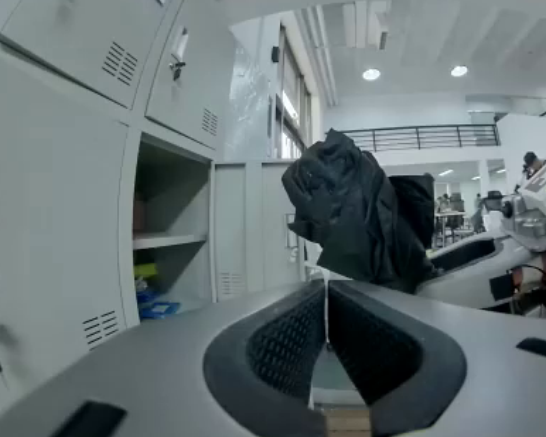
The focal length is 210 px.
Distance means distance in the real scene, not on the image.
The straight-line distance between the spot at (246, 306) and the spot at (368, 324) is 5 cm.
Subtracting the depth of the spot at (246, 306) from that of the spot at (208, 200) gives 54 cm.
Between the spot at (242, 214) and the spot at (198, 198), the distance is 17 cm.
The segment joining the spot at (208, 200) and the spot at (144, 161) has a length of 27 cm.
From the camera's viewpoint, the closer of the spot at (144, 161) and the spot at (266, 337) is the spot at (266, 337).
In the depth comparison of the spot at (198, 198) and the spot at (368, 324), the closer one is the spot at (368, 324).
